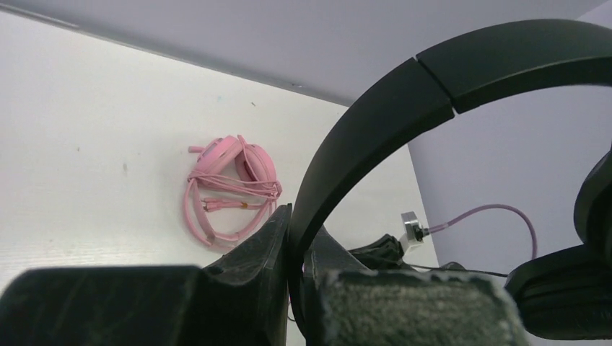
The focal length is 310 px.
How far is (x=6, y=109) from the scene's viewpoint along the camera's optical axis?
485 mm

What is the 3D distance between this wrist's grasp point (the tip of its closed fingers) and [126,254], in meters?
0.477

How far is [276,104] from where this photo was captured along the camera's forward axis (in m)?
0.805

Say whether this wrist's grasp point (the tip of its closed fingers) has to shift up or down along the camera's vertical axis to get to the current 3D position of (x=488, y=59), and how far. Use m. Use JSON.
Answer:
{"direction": "up", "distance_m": 0.041}

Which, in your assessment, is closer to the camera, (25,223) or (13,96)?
(25,223)

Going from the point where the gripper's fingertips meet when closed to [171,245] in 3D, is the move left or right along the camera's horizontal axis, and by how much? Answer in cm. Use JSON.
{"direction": "left", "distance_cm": 24.1}

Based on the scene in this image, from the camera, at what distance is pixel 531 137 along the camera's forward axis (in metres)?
0.815

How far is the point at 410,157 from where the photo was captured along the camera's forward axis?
106.1 centimetres

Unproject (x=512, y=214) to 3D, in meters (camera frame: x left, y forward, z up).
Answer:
(-0.545, 0.835, -0.102)

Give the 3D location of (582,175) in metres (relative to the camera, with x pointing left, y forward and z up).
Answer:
(-0.637, 0.723, 0.003)

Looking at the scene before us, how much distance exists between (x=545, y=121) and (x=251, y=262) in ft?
3.143

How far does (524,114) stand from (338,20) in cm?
56.6

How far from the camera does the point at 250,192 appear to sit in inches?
23.68

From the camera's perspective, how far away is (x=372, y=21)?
68.9 cm

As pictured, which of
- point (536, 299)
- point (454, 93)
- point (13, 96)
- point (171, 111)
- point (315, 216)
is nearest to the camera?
point (454, 93)

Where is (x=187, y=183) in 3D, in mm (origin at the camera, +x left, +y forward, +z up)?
(238, 603, -13)

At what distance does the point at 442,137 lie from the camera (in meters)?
1.029

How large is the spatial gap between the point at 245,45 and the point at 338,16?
21.5 centimetres

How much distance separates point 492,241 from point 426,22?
0.609 meters

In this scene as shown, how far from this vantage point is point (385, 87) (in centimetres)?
8.1

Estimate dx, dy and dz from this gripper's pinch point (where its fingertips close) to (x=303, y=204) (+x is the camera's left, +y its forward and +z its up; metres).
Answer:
(-0.003, -0.054, 0.008)

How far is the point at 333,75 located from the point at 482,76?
82.8cm

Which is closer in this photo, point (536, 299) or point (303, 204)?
point (303, 204)

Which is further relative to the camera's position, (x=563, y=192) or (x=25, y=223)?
(x=563, y=192)

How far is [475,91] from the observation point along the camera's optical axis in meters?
0.062

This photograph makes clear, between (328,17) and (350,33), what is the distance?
0.250 ft

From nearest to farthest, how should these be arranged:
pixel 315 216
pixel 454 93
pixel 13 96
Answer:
1. pixel 454 93
2. pixel 315 216
3. pixel 13 96
